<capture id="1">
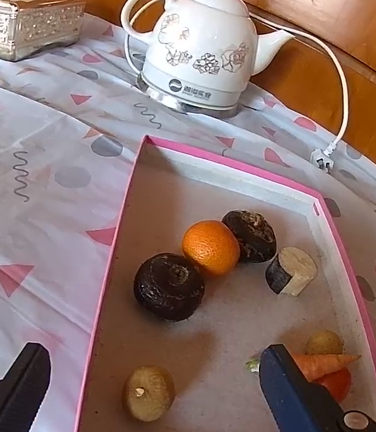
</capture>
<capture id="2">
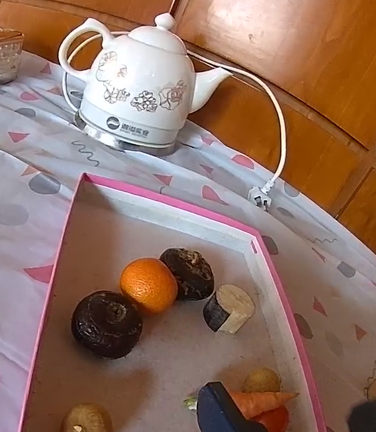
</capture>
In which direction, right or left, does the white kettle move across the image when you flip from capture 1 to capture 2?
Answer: Left
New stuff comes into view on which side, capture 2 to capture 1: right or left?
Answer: Left
